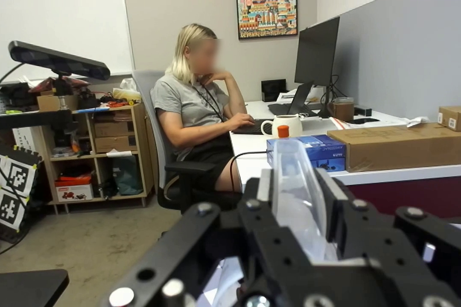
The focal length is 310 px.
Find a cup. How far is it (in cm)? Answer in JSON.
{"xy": [341, 105], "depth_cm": 139.4}
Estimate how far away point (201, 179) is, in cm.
133.2
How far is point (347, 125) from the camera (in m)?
1.266
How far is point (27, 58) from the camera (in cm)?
53.3
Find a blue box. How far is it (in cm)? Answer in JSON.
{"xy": [326, 149], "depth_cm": 83.2}
